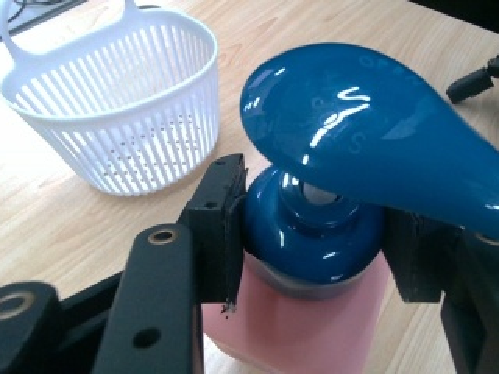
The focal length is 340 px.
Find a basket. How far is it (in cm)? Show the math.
Position in the image: (113, 95)
Endpoints: (108, 26), (112, 194)
Apparent size = sqrt((112 - 108)^2 + (194 - 26)^2) = 168 px
True size: about 12.7 cm
Depth = focal length * true size / apparent size = 340 * 12.7 / 168 = 25.7 cm
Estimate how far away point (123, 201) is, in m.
0.28
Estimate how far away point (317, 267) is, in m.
0.08
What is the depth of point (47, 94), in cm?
24.3
